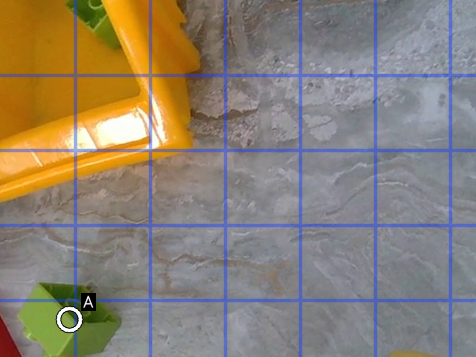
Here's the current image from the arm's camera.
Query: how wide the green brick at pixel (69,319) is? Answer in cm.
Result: Approx. 4.3 cm.
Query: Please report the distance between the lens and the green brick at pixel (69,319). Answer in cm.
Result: Approx. 18.2 cm.
